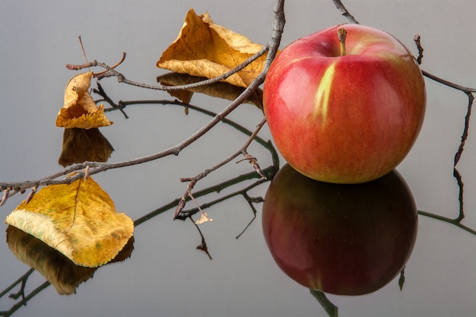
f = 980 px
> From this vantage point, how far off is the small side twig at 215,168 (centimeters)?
About 47.4 centimeters
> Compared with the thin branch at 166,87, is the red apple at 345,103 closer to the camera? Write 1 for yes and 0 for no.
1
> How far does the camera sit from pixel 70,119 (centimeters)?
About 53.5 centimeters
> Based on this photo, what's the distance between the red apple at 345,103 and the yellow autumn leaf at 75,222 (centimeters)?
About 13.6 centimeters
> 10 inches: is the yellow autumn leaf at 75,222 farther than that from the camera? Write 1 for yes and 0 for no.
1
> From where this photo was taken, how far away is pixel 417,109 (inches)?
About 18.1 inches
